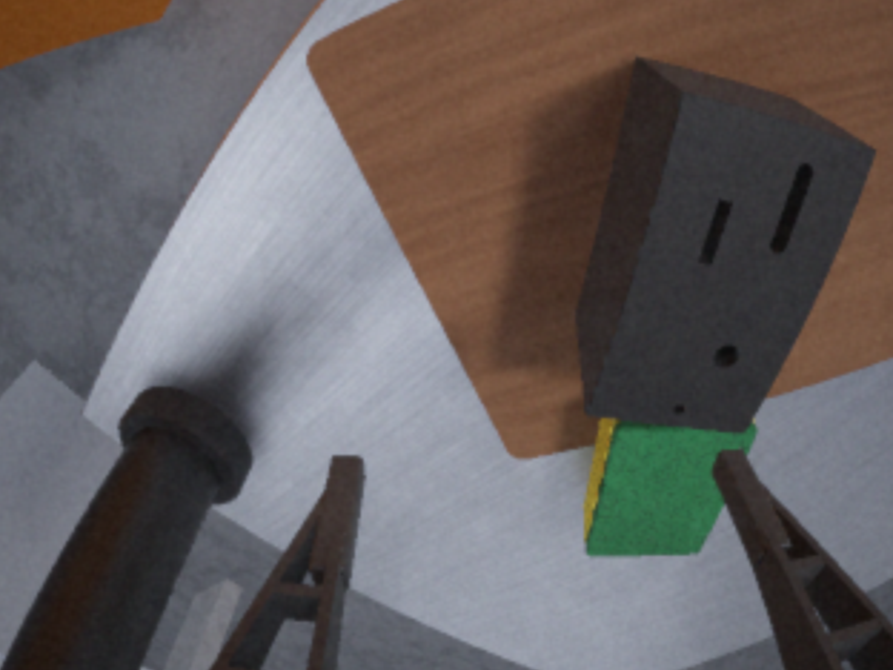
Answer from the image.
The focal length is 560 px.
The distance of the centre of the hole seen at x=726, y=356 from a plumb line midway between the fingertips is 0.062 metres.
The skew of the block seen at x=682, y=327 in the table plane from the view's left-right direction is 84 degrees.
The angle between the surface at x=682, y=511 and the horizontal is 0 degrees.
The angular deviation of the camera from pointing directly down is 37 degrees.
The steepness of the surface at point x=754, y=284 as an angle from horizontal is 0 degrees.
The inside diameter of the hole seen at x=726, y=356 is 0.009 metres.
